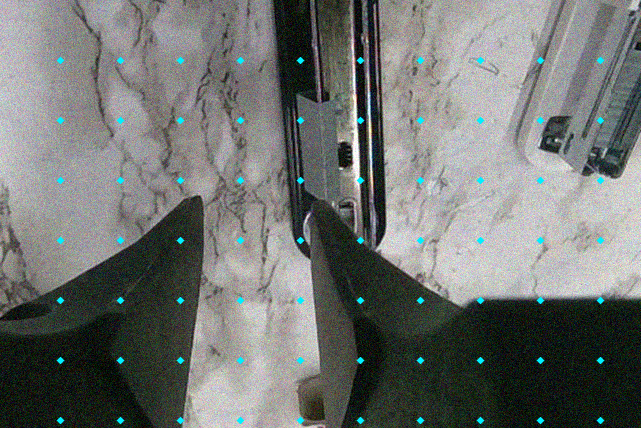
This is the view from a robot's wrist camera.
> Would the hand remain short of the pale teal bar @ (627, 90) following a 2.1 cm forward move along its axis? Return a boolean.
True
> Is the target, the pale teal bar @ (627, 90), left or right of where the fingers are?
right
